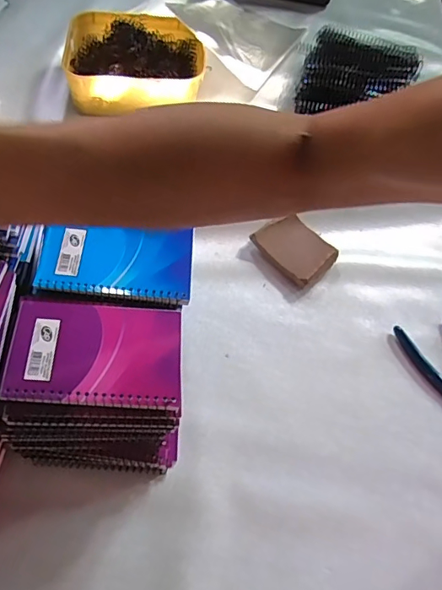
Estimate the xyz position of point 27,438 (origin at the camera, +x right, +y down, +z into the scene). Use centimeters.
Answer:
(-15.9, 11.7, 37.4)

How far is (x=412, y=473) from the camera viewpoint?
1.573 ft

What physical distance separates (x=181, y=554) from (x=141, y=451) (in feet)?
0.305

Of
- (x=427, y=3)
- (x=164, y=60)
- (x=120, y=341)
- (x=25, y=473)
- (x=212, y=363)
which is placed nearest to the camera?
(x=120, y=341)

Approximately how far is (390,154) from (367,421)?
335 millimetres

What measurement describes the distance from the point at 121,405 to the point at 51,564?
16.0 cm

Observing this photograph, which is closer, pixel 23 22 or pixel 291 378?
pixel 291 378

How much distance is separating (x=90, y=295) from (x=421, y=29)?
888mm

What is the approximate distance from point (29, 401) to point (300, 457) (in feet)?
0.867

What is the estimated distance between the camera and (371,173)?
0.249 metres

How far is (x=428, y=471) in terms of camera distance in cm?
48.2

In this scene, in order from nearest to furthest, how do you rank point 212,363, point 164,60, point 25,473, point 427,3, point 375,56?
point 25,473
point 212,363
point 164,60
point 375,56
point 427,3

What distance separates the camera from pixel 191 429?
0.461 metres

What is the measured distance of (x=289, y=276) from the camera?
1.840 feet

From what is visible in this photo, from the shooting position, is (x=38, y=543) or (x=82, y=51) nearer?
(x=38, y=543)

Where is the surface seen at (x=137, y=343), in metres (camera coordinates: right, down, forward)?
(-0.069, 0.038, 0.372)

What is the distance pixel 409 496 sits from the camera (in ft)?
1.534

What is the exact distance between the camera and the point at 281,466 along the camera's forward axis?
18.20 inches

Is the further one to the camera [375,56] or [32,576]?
[375,56]

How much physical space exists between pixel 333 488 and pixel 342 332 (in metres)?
0.164

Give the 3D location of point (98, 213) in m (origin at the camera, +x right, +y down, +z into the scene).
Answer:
(-0.067, -0.045, 0.247)

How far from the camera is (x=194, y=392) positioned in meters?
0.482

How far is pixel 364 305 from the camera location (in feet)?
1.874
